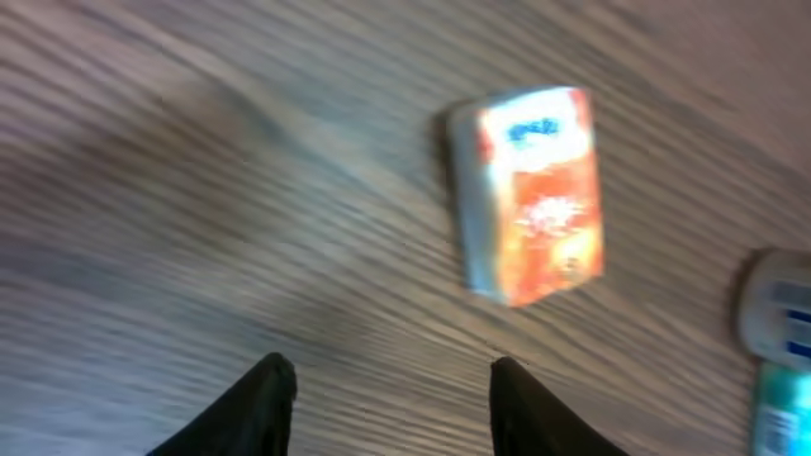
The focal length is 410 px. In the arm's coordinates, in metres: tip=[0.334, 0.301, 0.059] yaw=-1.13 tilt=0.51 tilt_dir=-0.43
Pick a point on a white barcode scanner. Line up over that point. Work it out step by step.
White barcode scanner: at (776, 291)
Spot straight below the gripper: (334, 302)
Offset right in the image ~ 0.232 m
Offset up in the image ~ -0.012 m (measured in the arm's xy plane; from this camera angle, the point appears above the landing spot)
Image right, in the arm's axes = (cos(yaw), sin(yaw)) = (cos(-1.13), sin(-1.13)) = (0.427, -0.904)
Image up, in the arm's axes = (-sin(yaw), cos(yaw)) = (0.904, 0.427)
Move = offset right * image right + offset up * image up = 0.232 * (0.427, -0.904) + (-0.012) * (0.904, 0.427) = (0.088, -0.215) m
New position = tip + move = (0.334, 0.301) + (0.088, -0.215) = (0.422, 0.086) m
Length of the move = sqrt(0.088**2 + (-0.215)**2) = 0.232 m
Lined up before moving (within 0.02 m)? 0.232 >= 0.02, so no
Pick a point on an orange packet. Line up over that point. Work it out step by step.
Orange packet: at (525, 157)
Spot straight below the gripper: (334, 302)
Offset right in the image ~ 0.063 m
Offset up in the image ~ 0.054 m
Image right, in the arm's axes = (cos(yaw), sin(yaw)) = (cos(-1.13), sin(-1.13)) = (0.427, -0.904)
Image up, in the arm's axes = (-sin(yaw), cos(yaw)) = (0.904, 0.427)
Move = offset right * image right + offset up * image up = 0.063 * (0.427, -0.904) + 0.054 * (0.904, 0.427) = (0.076, -0.034) m
New position = tip + move = (0.334, 0.301) + (0.076, -0.034) = (0.410, 0.267) m
Length of the move = sqrt(0.076**2 + (-0.034)**2) = 0.083 m
Lined up before moving (within 0.02 m)? 0.083 >= 0.02, so no
